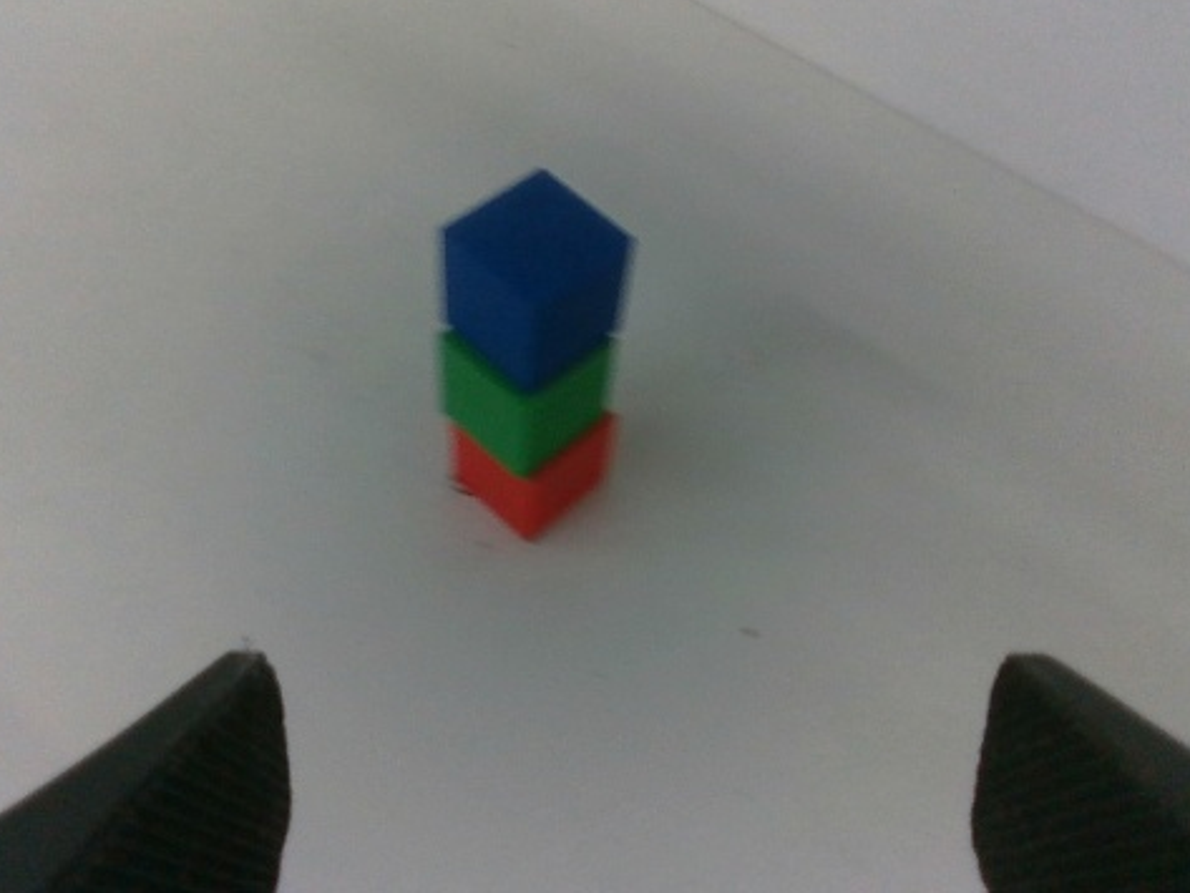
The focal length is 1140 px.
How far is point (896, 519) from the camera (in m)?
0.519
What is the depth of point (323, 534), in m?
0.493
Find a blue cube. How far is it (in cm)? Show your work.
Location: (537, 252)
Opposite edges: (468, 214), (604, 341)
Size in the image = √((604 - 468)² + (341 - 214)²) = 186 px
True size ≈ 6.8 cm
Distance from the camera = focal length × true size / size in the image = 1140 × 6.8 / 186 = 41.7 cm
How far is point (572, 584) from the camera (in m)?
0.488
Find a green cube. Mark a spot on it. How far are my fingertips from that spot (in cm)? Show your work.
Where the fingertips would meet: at (632, 741), depth ≈ 11.9 cm
Green cube: at (522, 426), depth ≈ 43.1 cm
Ahead = object depth - fingertip depth = 43.1 - 11.9 = 31.2 cm
Right of the fingertips ≈ -2.5 cm
Down from the fingertips ≈ -3.6 cm
Distance = √(ahead² + right² + down²) = √(31.2² + (-2.5)² + (-3.6)²) = 31.5 cm
